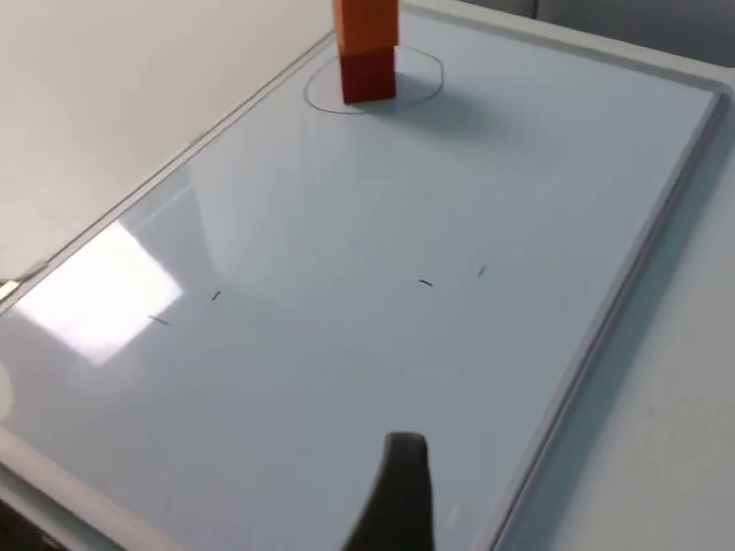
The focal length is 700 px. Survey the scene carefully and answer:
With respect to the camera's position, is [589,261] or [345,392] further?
[589,261]

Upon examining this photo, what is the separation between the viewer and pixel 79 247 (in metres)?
0.55

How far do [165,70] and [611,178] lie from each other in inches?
17.53

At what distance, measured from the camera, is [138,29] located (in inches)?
30.34

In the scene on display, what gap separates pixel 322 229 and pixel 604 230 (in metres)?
0.21

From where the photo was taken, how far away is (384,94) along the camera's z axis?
0.65 metres

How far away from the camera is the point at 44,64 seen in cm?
72.7

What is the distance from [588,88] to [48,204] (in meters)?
0.49

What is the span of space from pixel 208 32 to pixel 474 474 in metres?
0.57

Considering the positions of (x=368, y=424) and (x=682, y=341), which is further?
(x=682, y=341)

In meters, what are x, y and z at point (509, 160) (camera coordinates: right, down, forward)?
(0.120, -0.114, 0.589)

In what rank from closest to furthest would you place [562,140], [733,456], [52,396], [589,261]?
[733,456] → [52,396] → [589,261] → [562,140]

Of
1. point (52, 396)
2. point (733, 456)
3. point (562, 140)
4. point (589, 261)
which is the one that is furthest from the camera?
point (562, 140)

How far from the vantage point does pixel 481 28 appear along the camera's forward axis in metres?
0.73

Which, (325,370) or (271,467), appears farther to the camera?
(325,370)

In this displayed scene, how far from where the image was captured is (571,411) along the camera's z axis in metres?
0.43

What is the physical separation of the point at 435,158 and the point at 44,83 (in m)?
0.41

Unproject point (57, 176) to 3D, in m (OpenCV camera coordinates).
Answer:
(-0.265, -0.103, 0.608)

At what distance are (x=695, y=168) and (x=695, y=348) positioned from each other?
0.19 m

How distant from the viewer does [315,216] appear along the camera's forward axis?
1.818 feet

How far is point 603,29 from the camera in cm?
79.3

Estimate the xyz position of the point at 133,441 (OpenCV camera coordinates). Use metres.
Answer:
(-0.141, 0.089, 0.428)

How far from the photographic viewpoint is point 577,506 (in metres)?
0.40
